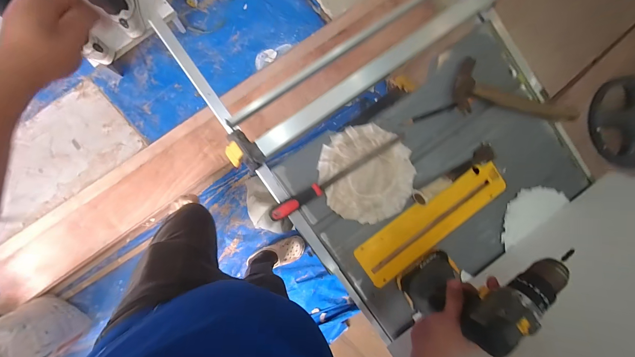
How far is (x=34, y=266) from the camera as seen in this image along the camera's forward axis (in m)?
1.151

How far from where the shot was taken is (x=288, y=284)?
1.347 m

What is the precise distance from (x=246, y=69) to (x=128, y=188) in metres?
0.793

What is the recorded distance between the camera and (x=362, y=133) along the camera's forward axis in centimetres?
53.1

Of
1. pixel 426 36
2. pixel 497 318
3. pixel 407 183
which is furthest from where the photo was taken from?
pixel 407 183

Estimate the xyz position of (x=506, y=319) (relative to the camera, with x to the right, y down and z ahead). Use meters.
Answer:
(0.234, 0.174, 0.332)

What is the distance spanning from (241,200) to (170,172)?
1.141ft

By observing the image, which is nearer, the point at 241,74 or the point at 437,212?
the point at 437,212

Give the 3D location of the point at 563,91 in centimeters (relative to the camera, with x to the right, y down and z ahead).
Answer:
(138.3, -49.0, 150.8)

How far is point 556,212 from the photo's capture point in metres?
0.586

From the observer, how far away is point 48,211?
1217mm

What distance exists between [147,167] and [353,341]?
1.324m

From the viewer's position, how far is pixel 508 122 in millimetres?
591

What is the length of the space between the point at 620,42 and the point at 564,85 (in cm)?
43.1

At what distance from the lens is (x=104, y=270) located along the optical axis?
1.261 metres

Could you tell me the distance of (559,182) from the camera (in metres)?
0.602

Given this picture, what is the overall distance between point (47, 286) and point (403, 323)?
4.954 feet

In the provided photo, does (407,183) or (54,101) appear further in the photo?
(54,101)

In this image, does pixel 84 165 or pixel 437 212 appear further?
pixel 84 165

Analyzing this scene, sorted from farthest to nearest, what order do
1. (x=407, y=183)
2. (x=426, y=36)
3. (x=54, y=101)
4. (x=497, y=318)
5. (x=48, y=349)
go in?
1. (x=54, y=101)
2. (x=48, y=349)
3. (x=407, y=183)
4. (x=426, y=36)
5. (x=497, y=318)

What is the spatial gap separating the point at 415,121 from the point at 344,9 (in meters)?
1.192

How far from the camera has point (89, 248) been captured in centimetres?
118.9

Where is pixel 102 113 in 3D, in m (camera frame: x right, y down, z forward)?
(-1.007, -0.306, 1.255)
